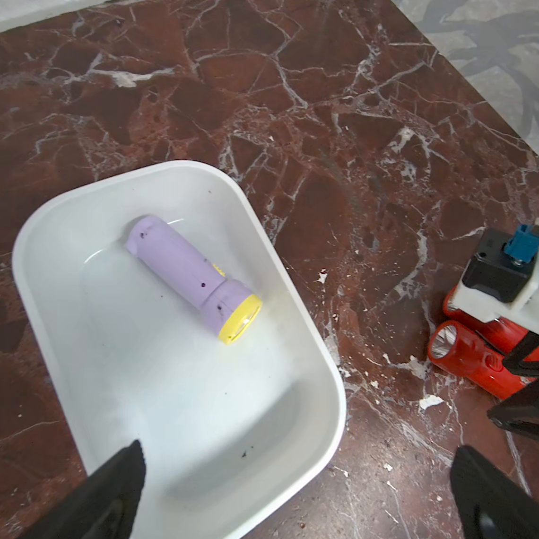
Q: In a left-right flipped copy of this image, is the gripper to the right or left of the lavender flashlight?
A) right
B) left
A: B) left
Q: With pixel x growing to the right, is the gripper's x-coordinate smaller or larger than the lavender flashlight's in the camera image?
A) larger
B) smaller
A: A) larger
